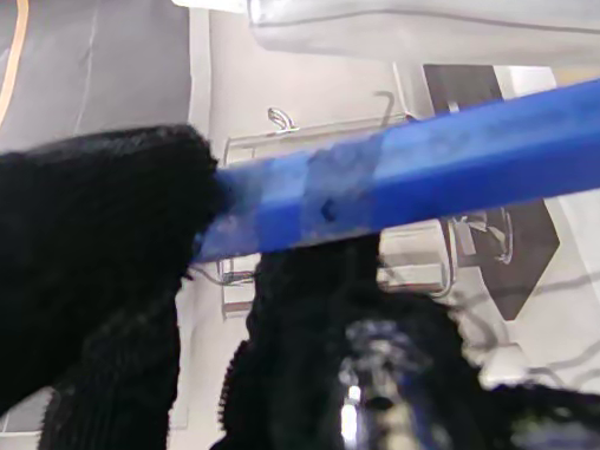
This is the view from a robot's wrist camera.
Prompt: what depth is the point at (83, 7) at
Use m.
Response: 0.906 meters.

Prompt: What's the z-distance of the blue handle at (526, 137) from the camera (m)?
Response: 0.091 meters.

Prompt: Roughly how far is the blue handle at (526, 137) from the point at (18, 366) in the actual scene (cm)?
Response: 7.1 centimeters.

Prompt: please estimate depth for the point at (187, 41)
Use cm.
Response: 84.3 centimeters.

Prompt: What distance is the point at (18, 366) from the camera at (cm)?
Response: 6.3 centimeters.

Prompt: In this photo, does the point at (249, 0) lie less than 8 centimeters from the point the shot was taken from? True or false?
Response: False.

